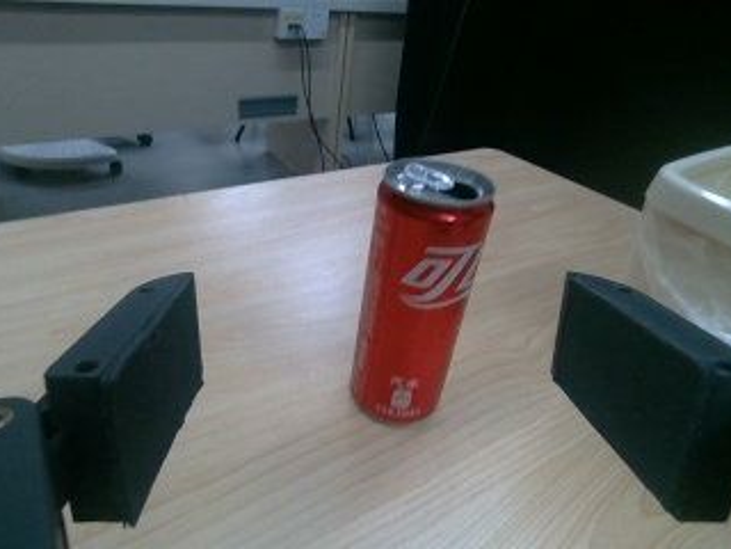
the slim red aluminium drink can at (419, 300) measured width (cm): 5.2
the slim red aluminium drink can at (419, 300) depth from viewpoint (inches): 9.5
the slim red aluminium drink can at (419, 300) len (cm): 14.8
